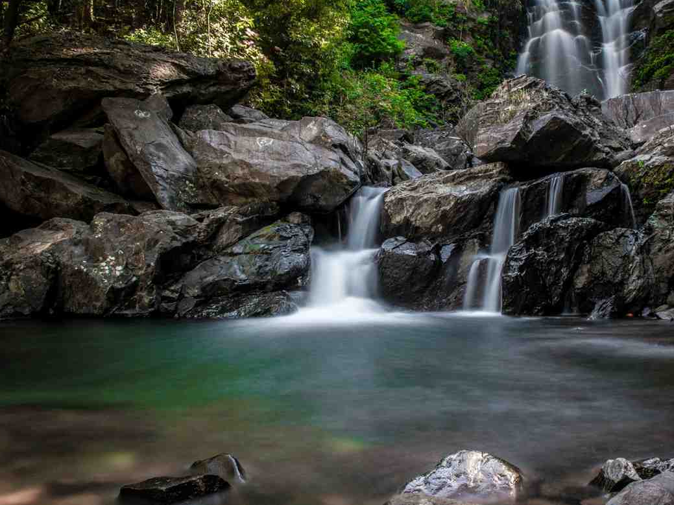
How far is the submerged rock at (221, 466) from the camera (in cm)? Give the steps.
Opposite edges: (190, 465), (246, 479)
Physical size ≈ 32.8 cm
Size in the image = √((246 − 190)² + (479 − 465)²) = 58 px
Focal length ≈ 560 px
Depth = focal length × physical size / size in the image = 560 × 32.8 / 58 = 316.7 cm
